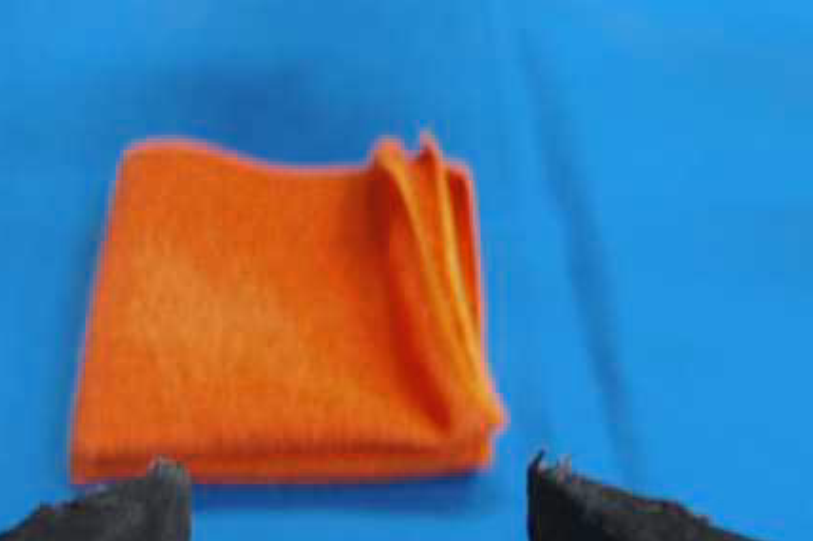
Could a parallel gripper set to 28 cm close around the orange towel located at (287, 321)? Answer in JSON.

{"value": true}

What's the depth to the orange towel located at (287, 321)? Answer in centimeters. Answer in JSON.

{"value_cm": 43.1}

